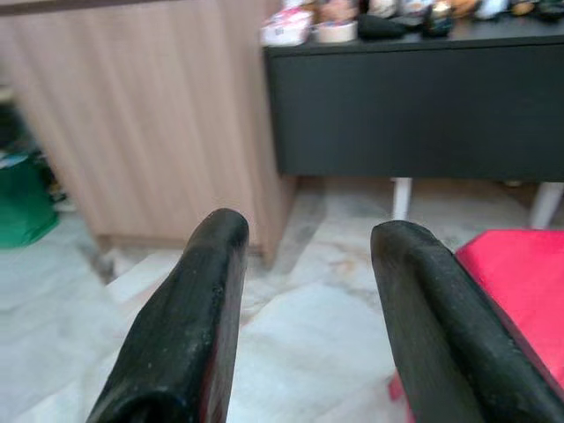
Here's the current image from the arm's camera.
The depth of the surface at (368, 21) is 0.871 m.
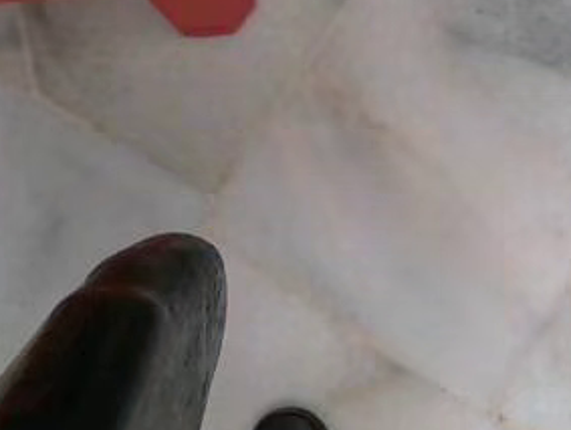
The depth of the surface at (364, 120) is 0.658 m.
